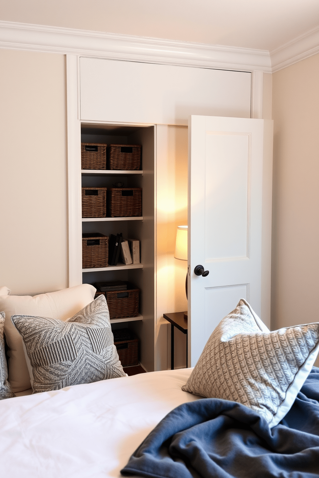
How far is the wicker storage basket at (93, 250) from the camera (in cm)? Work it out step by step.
Endpoints: (95, 232), (95, 267)
Real span: about 27.7 cm
Span in the image = 267 - 232 = 35 px
Focal length: about 410 px
Depth = focal length * real span / span in the image = 410 * 27.7 / 35 = 324.5 cm
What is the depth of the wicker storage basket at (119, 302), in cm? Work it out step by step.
Endpoints: (94, 298), (138, 298)
Real span: about 36.7 cm
Span in the image = 138 - 94 = 44 px
Depth = focal length * real span / span in the image = 410 * 36.7 / 44 = 342.0 cm
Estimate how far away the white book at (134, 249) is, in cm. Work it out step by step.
Endpoints: (133, 239), (138, 263)
Real span: about 21.1 cm
Span in the image = sqrt((138 - 133)^2 + (263 - 239)^2) = 25 px
Depth = focal length * real span / span in the image = 410 * 21.1 / 25 = 346.0 cm
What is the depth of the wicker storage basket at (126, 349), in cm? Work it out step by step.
Endpoints: (123, 328), (129, 366)
Real span: about 32.5 cm
Span in the image = sqrt((129 - 123)^2 + (366 - 328)^2) = 38 px
Depth = focal length * real span / span in the image = 410 * 32.5 / 38 = 350.7 cm
